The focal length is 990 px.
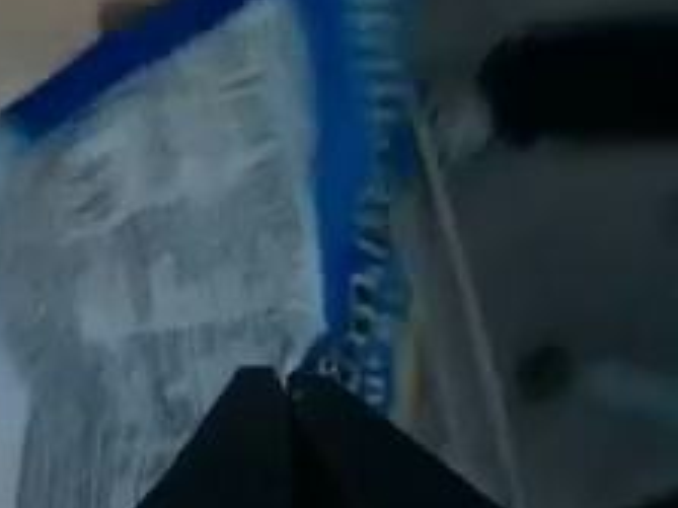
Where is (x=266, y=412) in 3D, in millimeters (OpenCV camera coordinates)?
(-7, 15, 93)

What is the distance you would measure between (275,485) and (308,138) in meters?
0.08

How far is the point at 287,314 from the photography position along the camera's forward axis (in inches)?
5.79

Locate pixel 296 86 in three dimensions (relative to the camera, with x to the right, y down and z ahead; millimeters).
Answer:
(-7, -25, 150)

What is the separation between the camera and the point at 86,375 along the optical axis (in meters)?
0.15

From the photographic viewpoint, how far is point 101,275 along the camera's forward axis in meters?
0.15

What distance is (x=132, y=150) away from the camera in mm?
150

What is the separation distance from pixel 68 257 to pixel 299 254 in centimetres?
3.6

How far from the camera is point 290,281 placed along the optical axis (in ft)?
0.48

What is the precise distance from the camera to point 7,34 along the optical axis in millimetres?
246

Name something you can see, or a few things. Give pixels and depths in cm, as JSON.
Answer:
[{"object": "blue-and-white noodle packet", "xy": [132, 269], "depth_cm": 14.9}]

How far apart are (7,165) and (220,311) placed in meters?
0.04

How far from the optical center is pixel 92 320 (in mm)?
149

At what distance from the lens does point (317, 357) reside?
0.15 m
